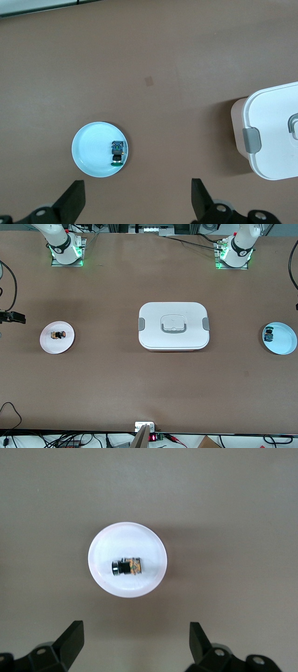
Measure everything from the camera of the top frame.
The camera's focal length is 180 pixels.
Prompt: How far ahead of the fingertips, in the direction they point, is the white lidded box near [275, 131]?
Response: 28.2cm

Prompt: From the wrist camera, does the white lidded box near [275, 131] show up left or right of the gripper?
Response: right

